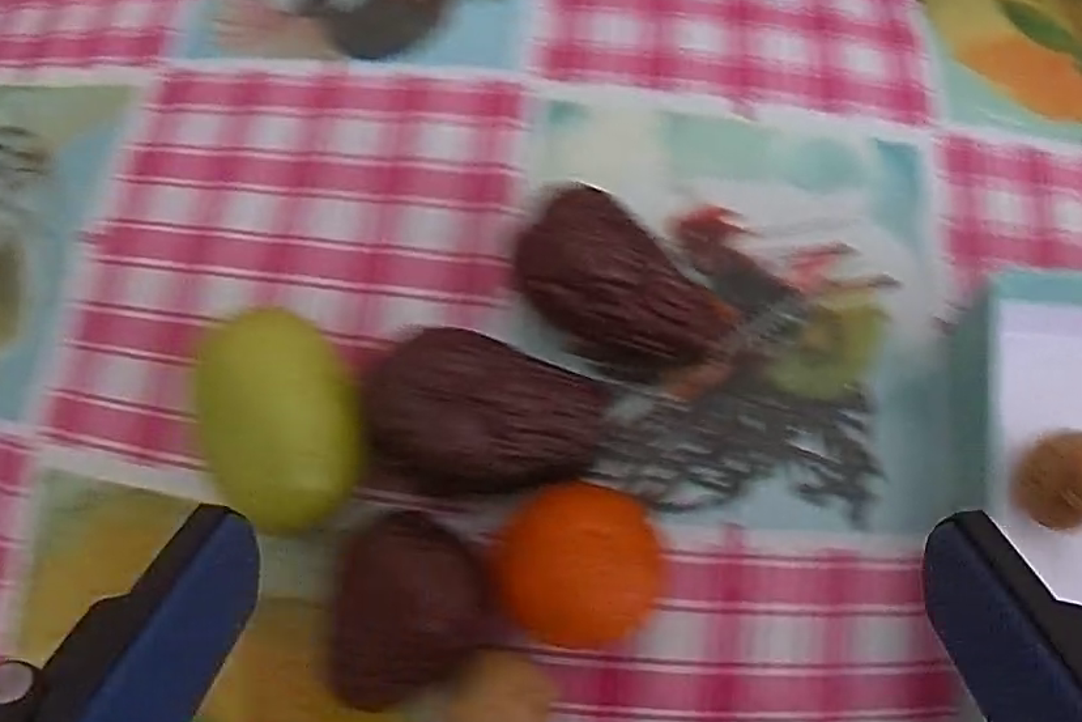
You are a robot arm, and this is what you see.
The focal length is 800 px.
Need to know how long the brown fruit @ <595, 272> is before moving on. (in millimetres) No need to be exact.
49

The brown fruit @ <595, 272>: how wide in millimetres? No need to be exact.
29

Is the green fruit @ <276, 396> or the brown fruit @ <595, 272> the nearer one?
green fruit

